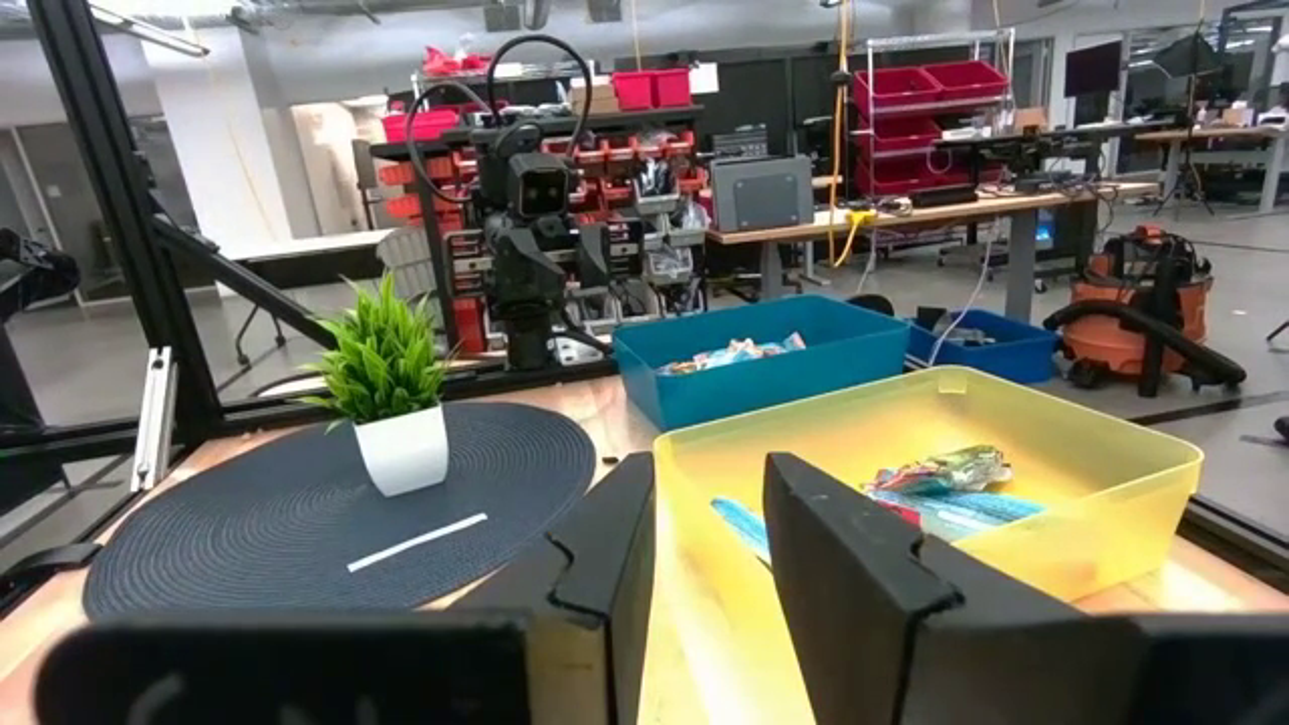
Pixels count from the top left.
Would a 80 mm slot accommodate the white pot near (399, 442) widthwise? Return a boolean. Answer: True
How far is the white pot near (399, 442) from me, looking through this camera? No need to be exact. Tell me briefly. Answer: Somewhere near 496 mm.
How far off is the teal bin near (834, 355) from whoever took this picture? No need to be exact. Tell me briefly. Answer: Close to 568 mm.
